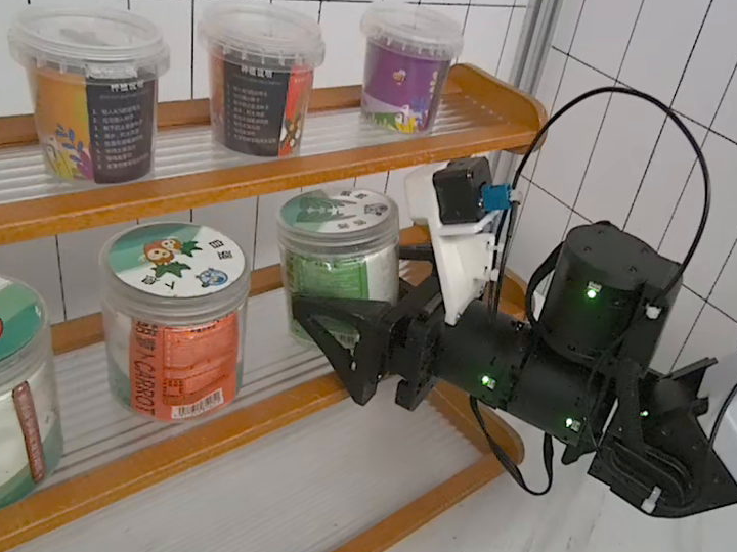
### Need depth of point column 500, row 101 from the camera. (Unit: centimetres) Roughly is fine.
It's 55 centimetres away.

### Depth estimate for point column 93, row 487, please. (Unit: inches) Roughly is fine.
14 inches from the camera.

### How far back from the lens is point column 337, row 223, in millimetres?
Around 447 millimetres.

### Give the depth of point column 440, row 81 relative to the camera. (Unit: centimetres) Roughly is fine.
Around 47 centimetres.

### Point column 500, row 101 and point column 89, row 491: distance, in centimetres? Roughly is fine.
I get 39 centimetres.

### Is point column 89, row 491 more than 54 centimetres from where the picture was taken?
No.

